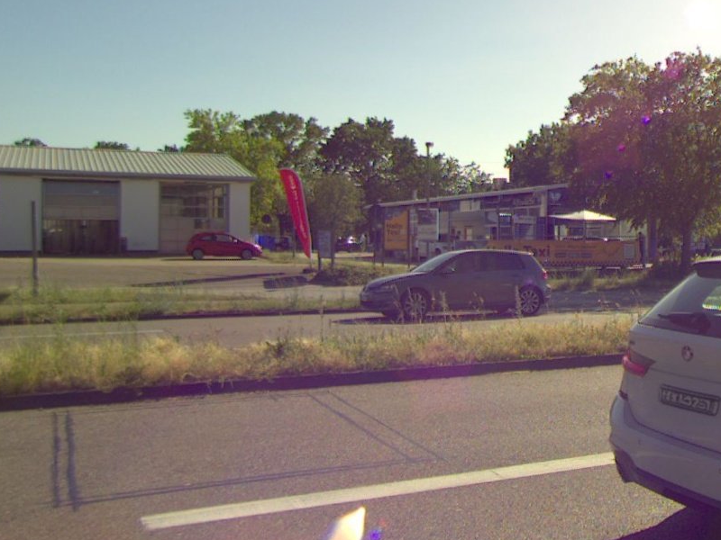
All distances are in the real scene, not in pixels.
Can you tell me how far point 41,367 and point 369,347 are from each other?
9.47ft

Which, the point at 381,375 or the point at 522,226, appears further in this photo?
the point at 522,226

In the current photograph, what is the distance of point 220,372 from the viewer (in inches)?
344

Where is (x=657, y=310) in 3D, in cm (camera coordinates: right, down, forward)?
(137, 19, 397)

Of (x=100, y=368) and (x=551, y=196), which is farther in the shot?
(x=551, y=196)

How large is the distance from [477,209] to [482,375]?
44.2m

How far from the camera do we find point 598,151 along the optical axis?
29.5 metres

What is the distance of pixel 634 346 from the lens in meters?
3.99

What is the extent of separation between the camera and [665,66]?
3088cm

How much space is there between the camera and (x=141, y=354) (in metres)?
8.75

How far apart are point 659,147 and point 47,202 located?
37741 mm

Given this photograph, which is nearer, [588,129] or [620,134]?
[620,134]

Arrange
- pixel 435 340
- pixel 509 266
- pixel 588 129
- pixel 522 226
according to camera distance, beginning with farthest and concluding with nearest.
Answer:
pixel 522 226, pixel 588 129, pixel 509 266, pixel 435 340

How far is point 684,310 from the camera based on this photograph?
12.1ft

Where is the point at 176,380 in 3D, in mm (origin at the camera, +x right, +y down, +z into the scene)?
(-1564, 930, 8538)

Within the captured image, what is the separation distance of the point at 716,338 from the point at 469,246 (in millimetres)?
30842

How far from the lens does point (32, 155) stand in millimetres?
56744

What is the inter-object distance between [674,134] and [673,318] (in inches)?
1151

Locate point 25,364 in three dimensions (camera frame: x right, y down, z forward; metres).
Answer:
(-2.77, 0.77, 8.52)

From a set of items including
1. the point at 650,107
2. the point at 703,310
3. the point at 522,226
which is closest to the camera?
the point at 703,310

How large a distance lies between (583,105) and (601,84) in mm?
1251

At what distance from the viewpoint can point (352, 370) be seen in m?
8.98

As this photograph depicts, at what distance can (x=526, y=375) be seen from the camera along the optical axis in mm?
8652
